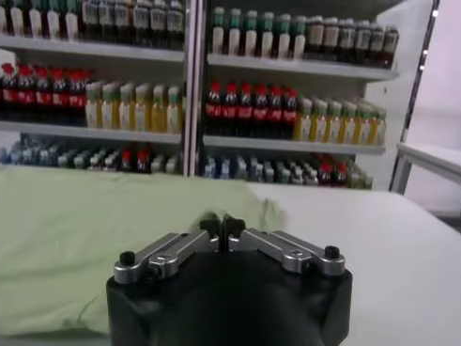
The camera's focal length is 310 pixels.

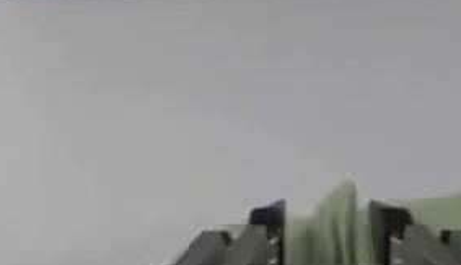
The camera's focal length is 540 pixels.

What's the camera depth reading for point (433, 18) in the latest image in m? Roughly 0.49 m.
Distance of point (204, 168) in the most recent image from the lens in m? Roughly 0.33 m.
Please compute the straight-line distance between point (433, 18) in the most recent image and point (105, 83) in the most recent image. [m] Roughly 0.31 m.
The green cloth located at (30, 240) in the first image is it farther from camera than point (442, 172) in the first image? No.
